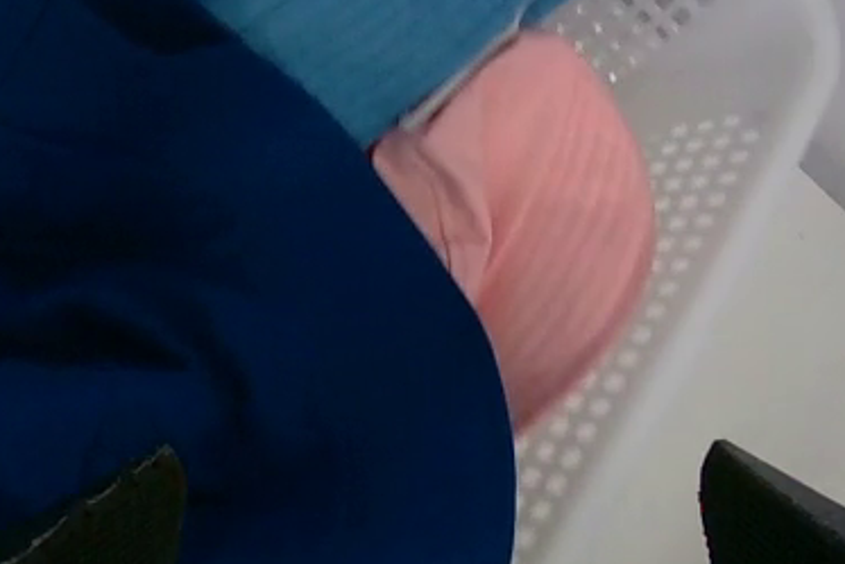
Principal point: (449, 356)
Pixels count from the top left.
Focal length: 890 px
Where does the pink hat lie, in centimetres, relative to the point between the gripper's closed fingertips? Use camera axes x right, y down, z forward.

(2.8, -8.0, 16.5)

